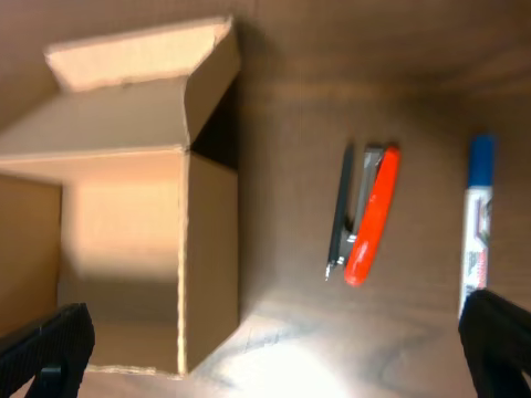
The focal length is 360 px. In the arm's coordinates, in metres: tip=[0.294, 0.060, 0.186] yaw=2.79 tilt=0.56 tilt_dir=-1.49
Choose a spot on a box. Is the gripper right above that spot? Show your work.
Box: pixel (93, 219)
Spot straight below the gripper: (325, 259)
Gap right in the picture ≈ -0.218 m
Gap up in the picture ≈ 0.031 m
Picture right, in the arm's axes = (cos(yaw), sin(yaw)) = (cos(2.79), sin(2.79)) = (-0.939, 0.344)
Picture up, in the arm's axes = (-sin(yaw), cos(yaw)) = (-0.344, -0.939)
Move = gap right × picture right + gap up × picture up = -0.218 × (-0.939, 0.344) + 0.031 × (-0.344, -0.939) = (0.194, -0.104) m
Target = tip + move = (0.294, 0.060) + (0.194, -0.104) = (0.488, -0.044) m
Distance to move = √(0.194² + (-0.104)²) = 0.220 m
Lined up (within 0.02 m)? 0.220 ≥ 0.02, so no
